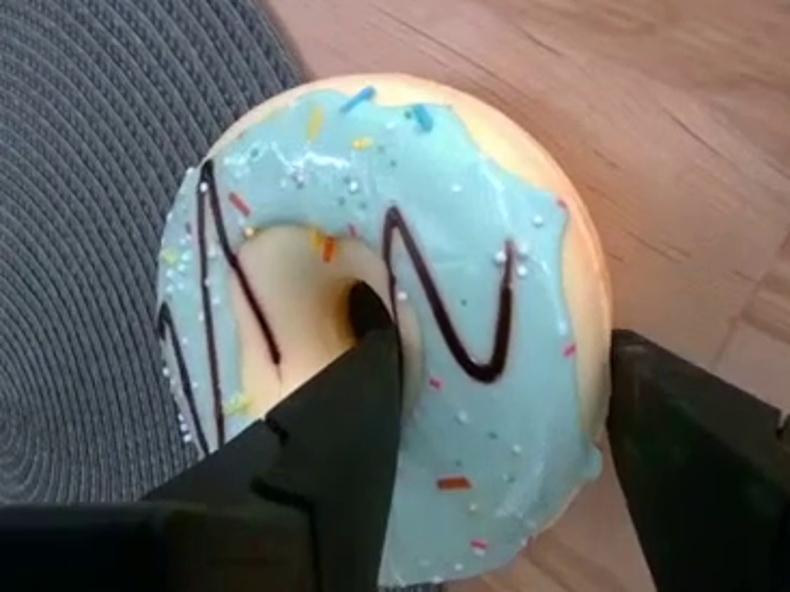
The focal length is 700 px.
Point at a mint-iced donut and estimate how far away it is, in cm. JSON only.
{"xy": [375, 184], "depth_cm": 10.0}
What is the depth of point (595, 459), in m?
0.100
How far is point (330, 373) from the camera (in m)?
0.087
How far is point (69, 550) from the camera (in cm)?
3.5
